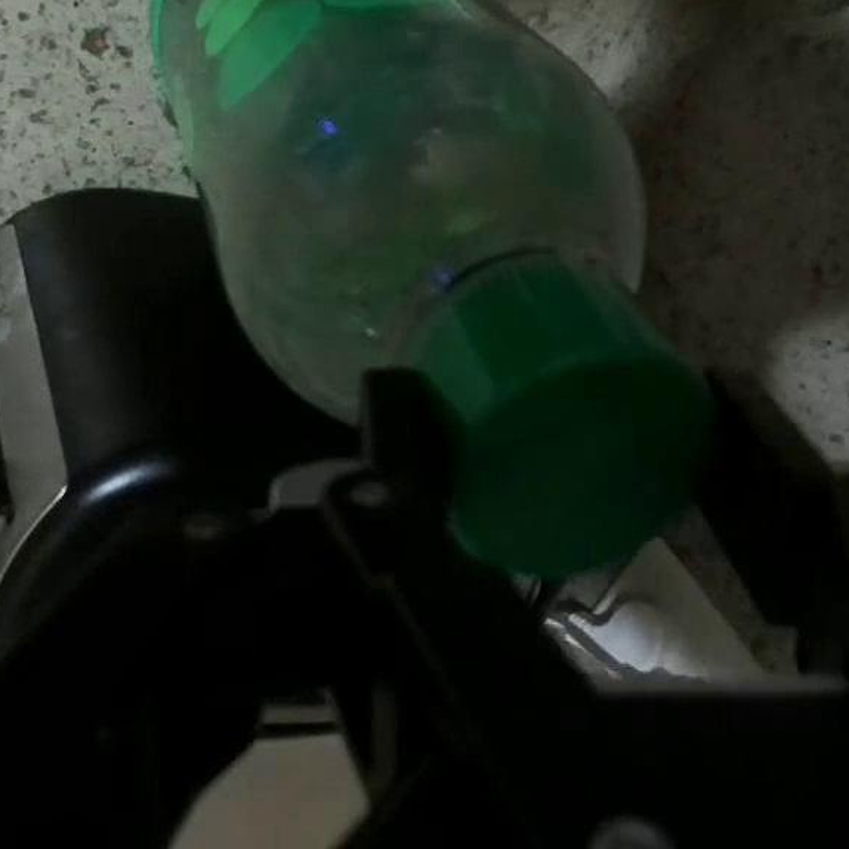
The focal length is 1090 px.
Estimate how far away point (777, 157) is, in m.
0.522
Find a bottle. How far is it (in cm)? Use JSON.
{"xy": [403, 141], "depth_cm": 18.0}
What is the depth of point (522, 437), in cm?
14.5
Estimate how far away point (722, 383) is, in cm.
15.8
